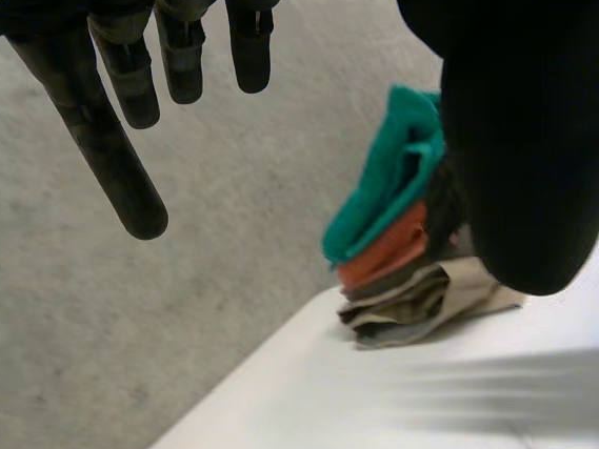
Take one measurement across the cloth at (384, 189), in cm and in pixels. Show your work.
True size ≈ 19.0 cm
Endpoints: (355, 255), (429, 93)
Size in pixels = √((429 − 355)² + (255 − 93)²) = 178 px
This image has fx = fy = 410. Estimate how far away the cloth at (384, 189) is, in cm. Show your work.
Distance from the camera = focal length × true size / size in pixels = 410 × 19.0 / 178 = 43.8 cm
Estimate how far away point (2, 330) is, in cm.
53.8
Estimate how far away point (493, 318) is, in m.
0.41
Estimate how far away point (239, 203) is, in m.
0.85
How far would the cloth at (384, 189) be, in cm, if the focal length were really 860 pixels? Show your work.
Distance from the camera = focal length × true size / size in pixels = 860 × 19.0 / 178 = 91.8 cm
